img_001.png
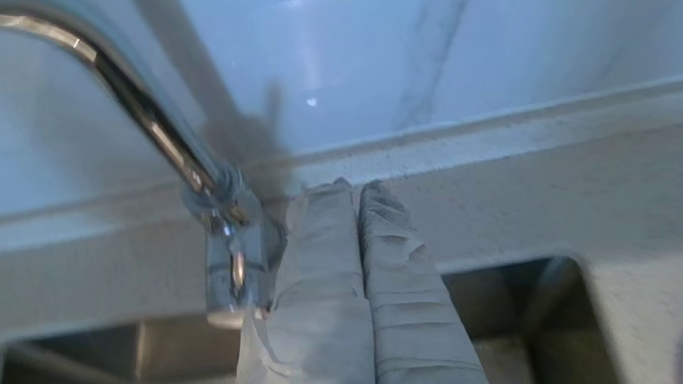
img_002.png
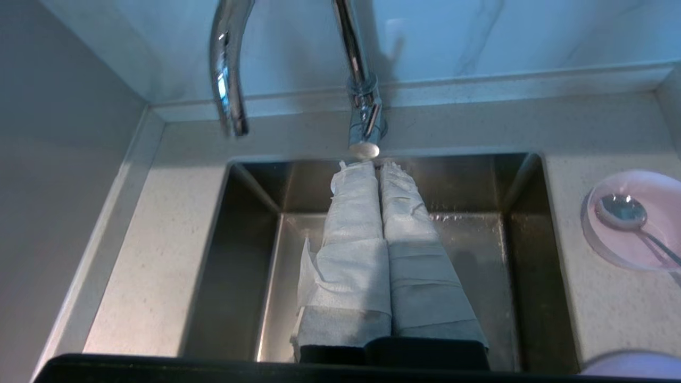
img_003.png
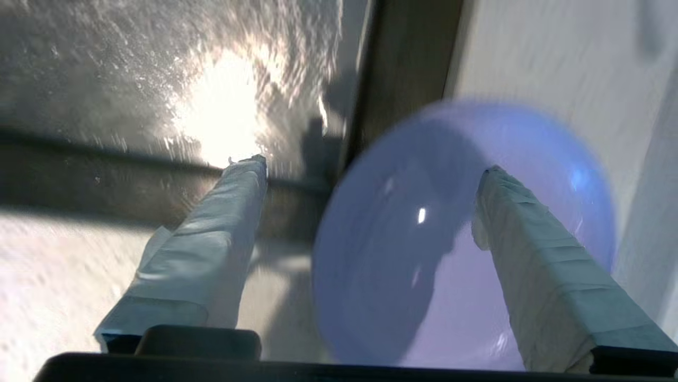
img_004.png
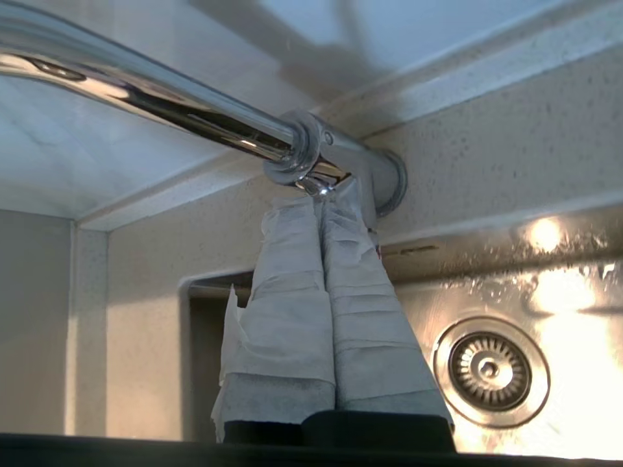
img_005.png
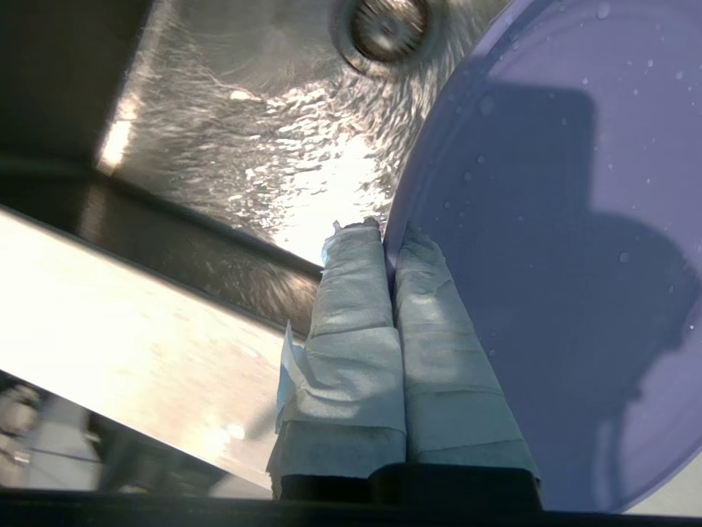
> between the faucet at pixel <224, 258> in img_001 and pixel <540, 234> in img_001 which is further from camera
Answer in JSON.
{"value": "pixel <540, 234> in img_001"}
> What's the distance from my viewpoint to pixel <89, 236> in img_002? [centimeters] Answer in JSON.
{"value_cm": 54.1}
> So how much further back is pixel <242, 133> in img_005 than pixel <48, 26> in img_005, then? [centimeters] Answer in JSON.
{"value_cm": 12.5}
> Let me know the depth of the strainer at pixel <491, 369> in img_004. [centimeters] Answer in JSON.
{"value_cm": 47.5}
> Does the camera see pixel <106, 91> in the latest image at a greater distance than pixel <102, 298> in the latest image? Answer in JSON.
{"value": true}
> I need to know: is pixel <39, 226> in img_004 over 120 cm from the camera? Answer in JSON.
{"value": false}
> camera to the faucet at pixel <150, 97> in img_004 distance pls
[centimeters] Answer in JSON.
{"value_cm": 16.3}
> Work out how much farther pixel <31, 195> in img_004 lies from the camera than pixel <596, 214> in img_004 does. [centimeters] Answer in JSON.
{"value_cm": 17.3}
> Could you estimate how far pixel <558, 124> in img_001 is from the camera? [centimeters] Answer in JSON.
{"value_cm": 43.3}
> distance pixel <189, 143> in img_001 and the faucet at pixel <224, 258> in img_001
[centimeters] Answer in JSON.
{"value_cm": 9.8}
